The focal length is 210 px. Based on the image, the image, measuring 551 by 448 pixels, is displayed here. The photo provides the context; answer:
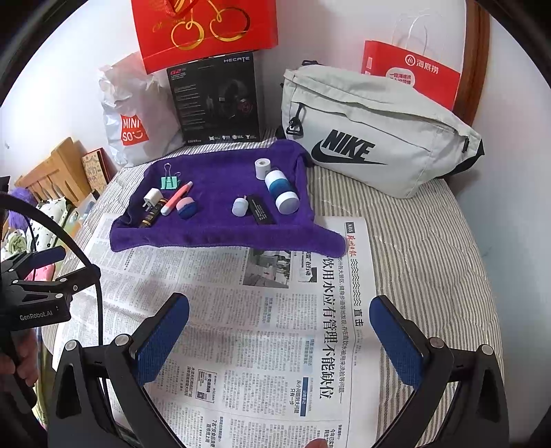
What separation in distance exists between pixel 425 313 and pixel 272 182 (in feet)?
1.007

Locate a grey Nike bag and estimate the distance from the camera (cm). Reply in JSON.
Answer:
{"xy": [372, 131], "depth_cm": 30.5}

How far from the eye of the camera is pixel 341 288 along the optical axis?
0.854ft

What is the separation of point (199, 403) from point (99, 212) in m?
0.482

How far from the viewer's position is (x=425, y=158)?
0.277m

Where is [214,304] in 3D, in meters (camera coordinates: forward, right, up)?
(0.254, -0.084, -0.090)

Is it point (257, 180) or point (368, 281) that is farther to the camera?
point (257, 180)

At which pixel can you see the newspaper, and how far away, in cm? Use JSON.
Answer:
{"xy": [240, 345], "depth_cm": 21.8}

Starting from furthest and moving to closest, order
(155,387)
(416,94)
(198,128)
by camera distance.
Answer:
(198,128) > (416,94) > (155,387)

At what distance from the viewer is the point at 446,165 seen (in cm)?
28.5

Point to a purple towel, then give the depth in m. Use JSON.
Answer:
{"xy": [213, 234], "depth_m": 0.288}

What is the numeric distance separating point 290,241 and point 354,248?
92 millimetres

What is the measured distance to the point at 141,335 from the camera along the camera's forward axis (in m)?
0.065

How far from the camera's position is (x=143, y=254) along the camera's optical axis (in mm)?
305

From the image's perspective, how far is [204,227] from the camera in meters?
0.287

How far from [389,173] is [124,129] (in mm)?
603

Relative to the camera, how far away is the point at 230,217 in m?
0.338

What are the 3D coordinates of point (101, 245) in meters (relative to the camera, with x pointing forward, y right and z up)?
(0.317, -0.363, -0.022)

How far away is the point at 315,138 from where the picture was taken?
368 millimetres

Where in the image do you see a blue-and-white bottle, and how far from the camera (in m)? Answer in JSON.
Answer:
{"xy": [281, 189], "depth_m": 0.325}

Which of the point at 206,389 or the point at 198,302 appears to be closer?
the point at 206,389
